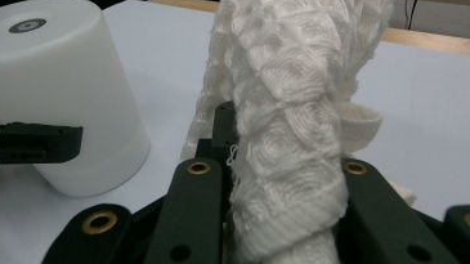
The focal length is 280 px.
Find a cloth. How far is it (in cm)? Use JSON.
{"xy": [294, 84], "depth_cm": 6.4}
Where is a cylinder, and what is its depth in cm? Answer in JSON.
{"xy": [49, 84], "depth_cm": 15.2}
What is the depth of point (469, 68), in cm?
30.1
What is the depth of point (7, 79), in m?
0.142
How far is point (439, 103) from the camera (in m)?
0.262
